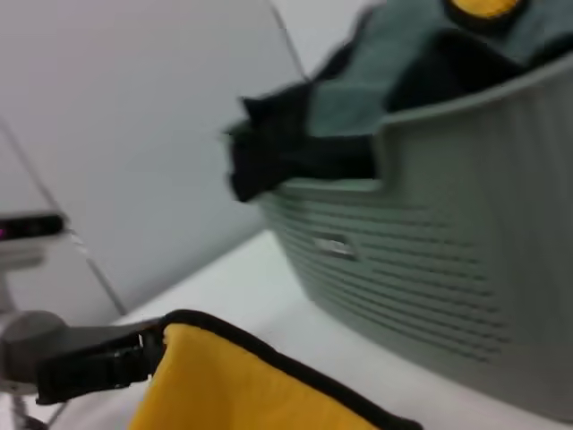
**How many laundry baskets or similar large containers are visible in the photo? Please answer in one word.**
One

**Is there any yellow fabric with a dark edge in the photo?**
Yes, there is.

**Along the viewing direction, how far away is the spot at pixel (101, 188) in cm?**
76.0

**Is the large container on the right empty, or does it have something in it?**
It has fabric in it.

